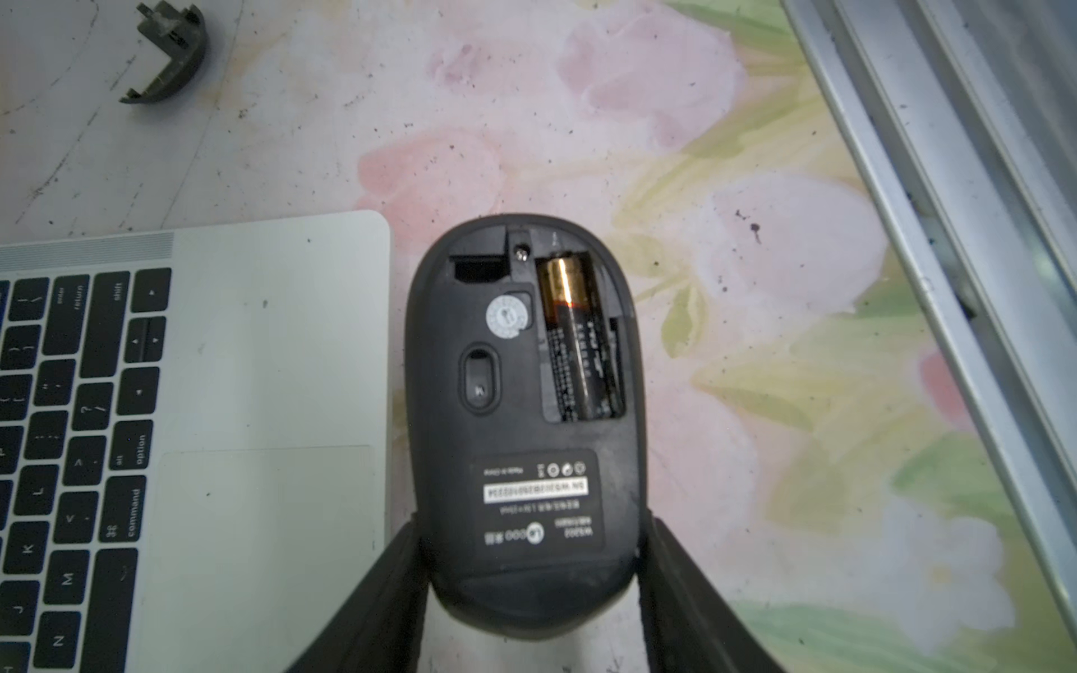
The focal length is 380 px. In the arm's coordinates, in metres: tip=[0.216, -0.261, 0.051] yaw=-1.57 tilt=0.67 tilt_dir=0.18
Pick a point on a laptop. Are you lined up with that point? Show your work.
Laptop: pixel (279, 360)
Spot straight below the gripper: (532, 541)
Offset right in the picture ≈ -0.101 m
Offset up in the picture ≈ 0.047 m
Picture right, in the arm's axes = (cos(yaw), sin(yaw)) = (cos(-1.57), sin(-1.57)) = (0.001, -1.000)
Picture up, in the arm's axes = (-sin(yaw), cos(yaw)) = (1.000, 0.001)
Move = offset right × picture right + offset up × picture up = -0.101 × (0.001, -1.000) + 0.047 × (1.000, 0.001) = (0.047, 0.101) m
Target = tip + move = (0.216, -0.261) + (0.047, 0.101) = (0.263, -0.160) m
Length of the move = √(0.047² + 0.101²) = 0.111 m
Lined up (within 0.02 m)? 0.111 ≥ 0.02, so no
